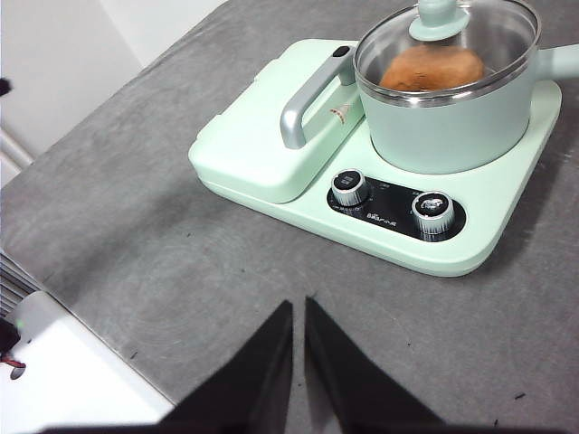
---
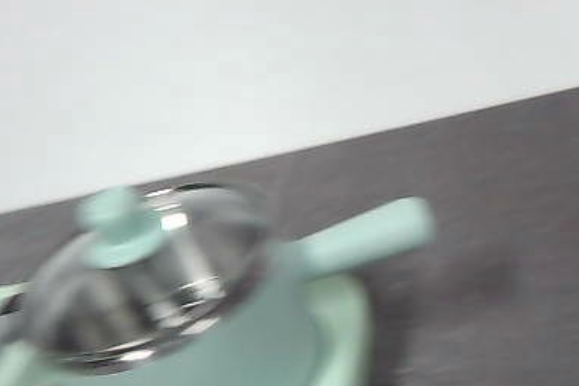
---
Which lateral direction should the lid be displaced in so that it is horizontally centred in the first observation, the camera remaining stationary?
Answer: left
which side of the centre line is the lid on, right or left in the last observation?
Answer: left
